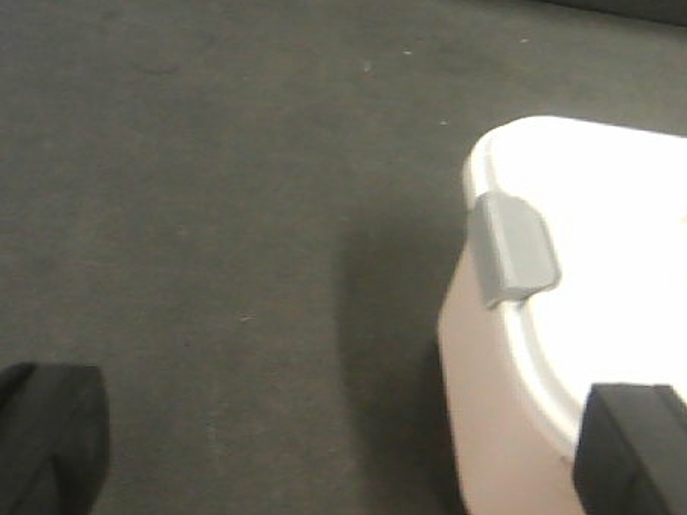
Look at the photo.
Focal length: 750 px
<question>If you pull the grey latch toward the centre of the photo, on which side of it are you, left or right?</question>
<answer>Left</answer>
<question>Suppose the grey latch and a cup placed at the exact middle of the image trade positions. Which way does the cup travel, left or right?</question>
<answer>Right</answer>
